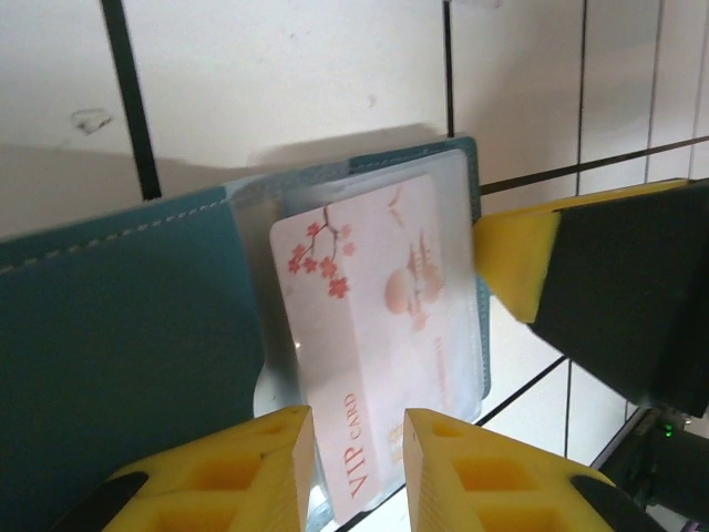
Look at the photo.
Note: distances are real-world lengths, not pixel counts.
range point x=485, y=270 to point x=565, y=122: 10.2 cm.
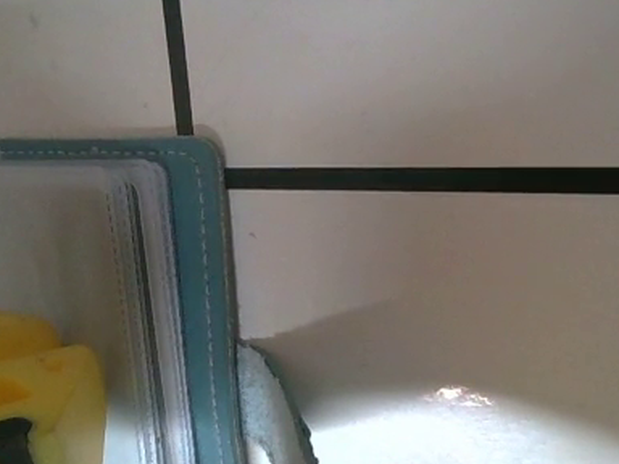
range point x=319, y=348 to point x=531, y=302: 4.1 cm.
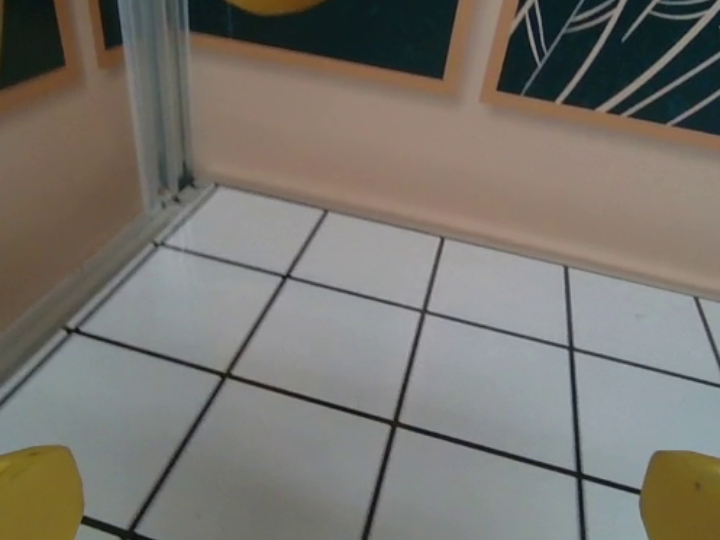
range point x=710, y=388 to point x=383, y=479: 22.8 cm.
